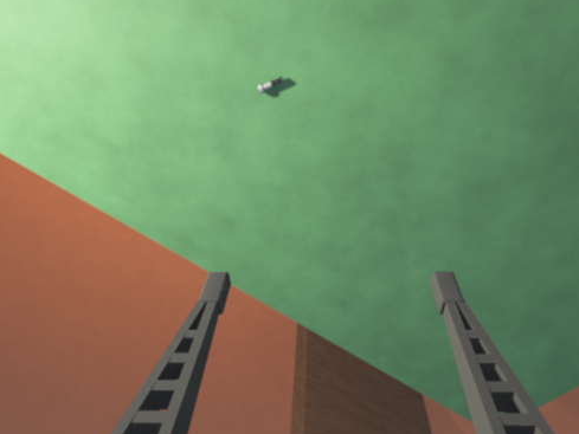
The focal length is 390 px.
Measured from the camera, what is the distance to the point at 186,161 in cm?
45.6

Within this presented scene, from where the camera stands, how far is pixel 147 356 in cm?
197.5

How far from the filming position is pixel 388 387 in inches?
64.61

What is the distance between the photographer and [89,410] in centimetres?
224.9

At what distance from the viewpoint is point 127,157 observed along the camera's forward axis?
1.507 feet

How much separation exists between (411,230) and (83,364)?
2074 millimetres

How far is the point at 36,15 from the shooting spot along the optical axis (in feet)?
1.268

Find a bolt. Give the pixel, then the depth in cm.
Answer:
[270, 84], 39.5 cm

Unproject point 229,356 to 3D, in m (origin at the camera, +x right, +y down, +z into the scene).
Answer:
(-0.290, 0.687, 1.944)

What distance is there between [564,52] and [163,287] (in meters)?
1.651

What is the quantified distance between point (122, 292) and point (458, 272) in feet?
5.183

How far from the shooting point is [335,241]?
0.503m

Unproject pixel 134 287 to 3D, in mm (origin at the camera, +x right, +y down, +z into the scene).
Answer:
(-661, 306, 1734)

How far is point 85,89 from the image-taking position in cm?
42.0
